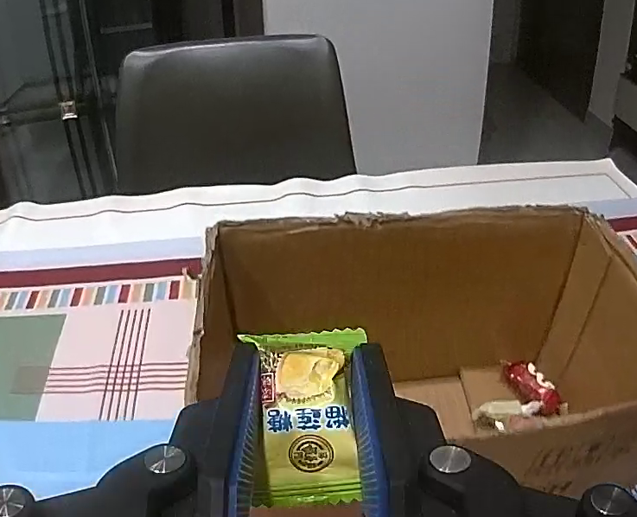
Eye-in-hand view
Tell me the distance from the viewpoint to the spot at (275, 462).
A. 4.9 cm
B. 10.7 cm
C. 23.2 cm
B
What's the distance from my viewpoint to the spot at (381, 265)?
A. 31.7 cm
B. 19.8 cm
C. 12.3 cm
A
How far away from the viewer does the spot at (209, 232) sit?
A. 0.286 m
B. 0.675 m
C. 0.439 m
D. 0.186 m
A
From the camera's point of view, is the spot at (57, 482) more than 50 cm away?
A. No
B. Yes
A
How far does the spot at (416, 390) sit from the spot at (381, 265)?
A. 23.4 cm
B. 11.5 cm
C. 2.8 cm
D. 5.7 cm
B
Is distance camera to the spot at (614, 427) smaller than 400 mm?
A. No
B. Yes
B
